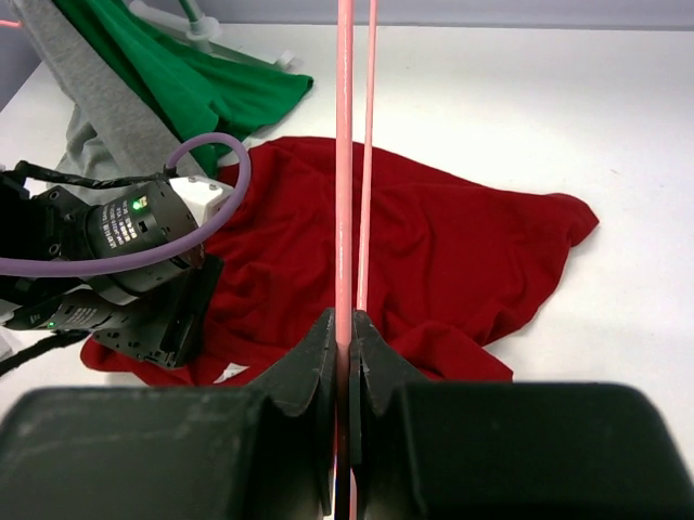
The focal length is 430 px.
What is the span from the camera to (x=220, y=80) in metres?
0.627

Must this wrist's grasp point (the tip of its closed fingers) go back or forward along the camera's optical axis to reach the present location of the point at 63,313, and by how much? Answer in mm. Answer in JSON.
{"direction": "forward", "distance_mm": 93}

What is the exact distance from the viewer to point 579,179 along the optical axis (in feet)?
1.514

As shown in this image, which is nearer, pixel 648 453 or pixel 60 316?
pixel 648 453

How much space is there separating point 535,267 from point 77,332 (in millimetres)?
395

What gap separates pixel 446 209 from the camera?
462 mm

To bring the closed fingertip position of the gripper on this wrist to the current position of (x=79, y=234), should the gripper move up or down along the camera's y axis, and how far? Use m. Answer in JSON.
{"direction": "up", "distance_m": 0.034}

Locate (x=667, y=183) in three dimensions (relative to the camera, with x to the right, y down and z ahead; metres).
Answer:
(0.340, -0.078, 0.442)

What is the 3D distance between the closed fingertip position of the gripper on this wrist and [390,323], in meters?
0.261

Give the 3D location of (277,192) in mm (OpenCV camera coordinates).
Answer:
(-78, -78, 506)

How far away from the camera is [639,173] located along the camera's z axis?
0.453 m

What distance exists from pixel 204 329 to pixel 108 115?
219 mm

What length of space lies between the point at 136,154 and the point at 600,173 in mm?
490

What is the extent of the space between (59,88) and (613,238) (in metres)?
0.845

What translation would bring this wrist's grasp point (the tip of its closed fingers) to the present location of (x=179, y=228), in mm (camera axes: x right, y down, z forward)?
(-93, -38, 94)

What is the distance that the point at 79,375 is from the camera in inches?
17.74

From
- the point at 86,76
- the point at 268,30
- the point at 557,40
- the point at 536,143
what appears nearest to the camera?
the point at 86,76

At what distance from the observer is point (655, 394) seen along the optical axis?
0.355 meters

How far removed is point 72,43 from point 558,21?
0.597 m

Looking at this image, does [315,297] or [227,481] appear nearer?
[227,481]

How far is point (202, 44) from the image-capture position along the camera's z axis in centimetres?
67.2

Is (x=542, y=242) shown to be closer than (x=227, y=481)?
No

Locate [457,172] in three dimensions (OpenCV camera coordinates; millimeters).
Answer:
(131, -99, 493)

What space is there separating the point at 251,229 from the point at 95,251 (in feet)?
0.831

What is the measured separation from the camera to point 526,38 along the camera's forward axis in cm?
58.1

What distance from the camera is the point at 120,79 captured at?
1.230ft

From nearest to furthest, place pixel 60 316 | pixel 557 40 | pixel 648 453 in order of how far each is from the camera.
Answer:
1. pixel 648 453
2. pixel 60 316
3. pixel 557 40
